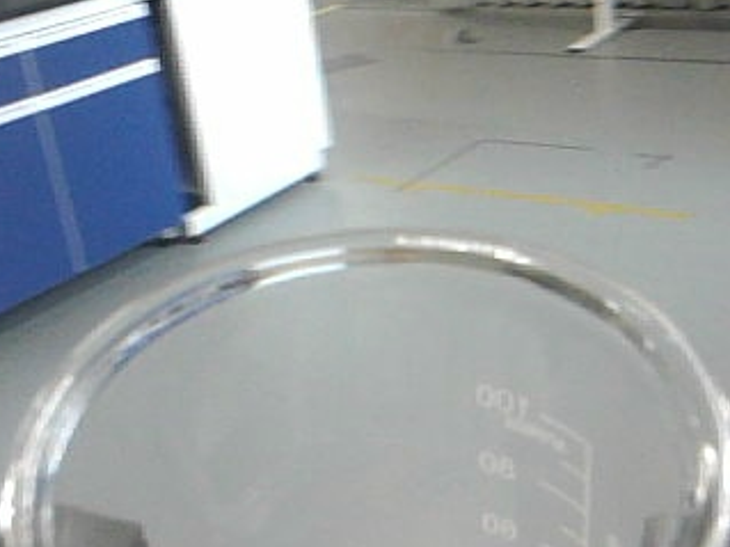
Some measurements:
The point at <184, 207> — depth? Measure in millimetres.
3163 mm.
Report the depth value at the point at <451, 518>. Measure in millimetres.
139 mm.
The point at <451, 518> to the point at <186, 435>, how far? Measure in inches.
1.4 in.
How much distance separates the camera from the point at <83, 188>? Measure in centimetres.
285.2 cm.
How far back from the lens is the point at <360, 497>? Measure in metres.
0.138 m.
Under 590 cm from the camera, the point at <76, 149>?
Yes.
